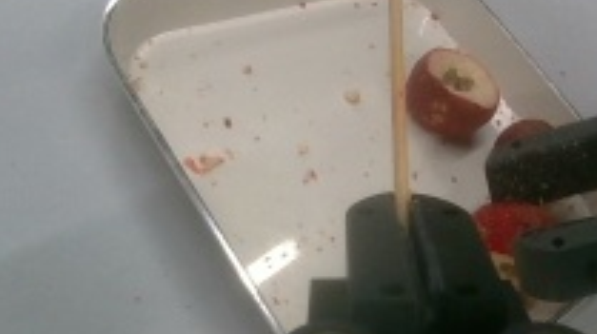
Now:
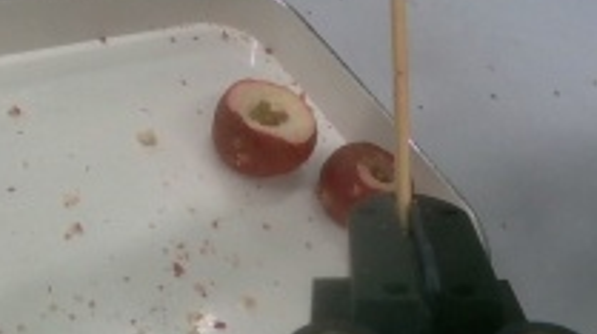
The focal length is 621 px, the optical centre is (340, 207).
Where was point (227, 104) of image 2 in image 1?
[426, 69]
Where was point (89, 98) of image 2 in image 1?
[301, 59]
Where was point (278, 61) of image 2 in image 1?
[443, 27]
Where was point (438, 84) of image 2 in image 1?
[576, 52]
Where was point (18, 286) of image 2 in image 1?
[277, 221]
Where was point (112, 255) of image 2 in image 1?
[341, 198]
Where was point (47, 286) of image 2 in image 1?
[297, 222]
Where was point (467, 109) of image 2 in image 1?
out of view
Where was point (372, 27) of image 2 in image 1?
out of view
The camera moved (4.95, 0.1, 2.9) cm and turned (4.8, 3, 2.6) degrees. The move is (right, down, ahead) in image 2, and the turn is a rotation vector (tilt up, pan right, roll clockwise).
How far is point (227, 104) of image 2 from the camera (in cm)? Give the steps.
Same point in image 1: (426, 69)
Lens distortion: small
Corrected for the turn = (426, 69) rotated by (-4.8, -3, -2.6) degrees = (387, 120)
Shift in x = 387 - 227 = 160 px
Pixels from centre = 387 - 340 = 47 px
Depth = (focal length × move right - pixels from centre × move ahead) / shift = (621 × 4.95 - 47 × 2.9) / 160 = (3073.95 - 136.3) / 160 = 2937.65 / 160 = 18.4 cm
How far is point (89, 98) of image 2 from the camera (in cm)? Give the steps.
Same point in image 1: (301, 59)
Lens distortion: small
Corrected for the turn = (301, 59) rotated by (-4.8, -3, -2.6) degrees = (264, 115)
Shift in x = 264 - 89 = 175 px
Pixels from centre = 264 - 340 = -76 px
Depth = (focal length × move right - pixels from centre × move ahead) / shift = (621 × 4.95 - (-76) × 2.9) / 175 = (3073.95 - (-220.4)) / 175 = 3294.35 / 175 = 18.8 cm
